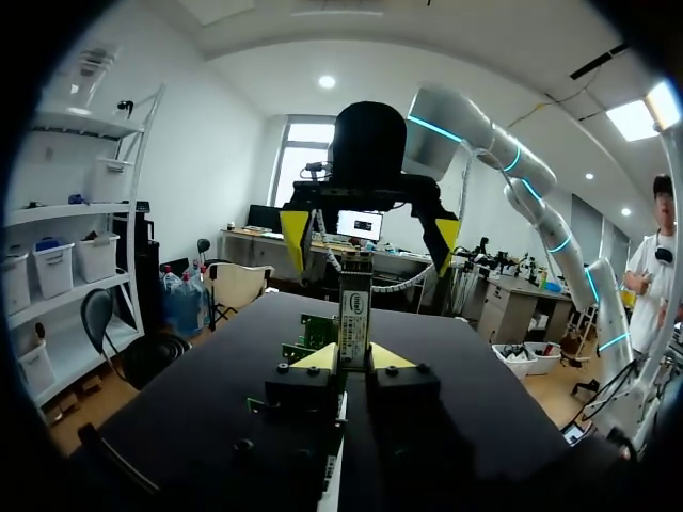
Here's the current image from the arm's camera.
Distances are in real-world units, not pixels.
The distance of the spot at [296, 101] from the spot at [462, 410] is about eleven feet.
The Euclidean distance from the spot at [229, 197] to the spot at [462, 419] measures ten feet.
The spot at [284, 88] lies at a distance from the spot at [219, 147] of about four feet.
In this image, the depth of the spot at [462, 410] is roughly one foot.
From the look of it, the spot at [240, 392] is one foot from the camera.
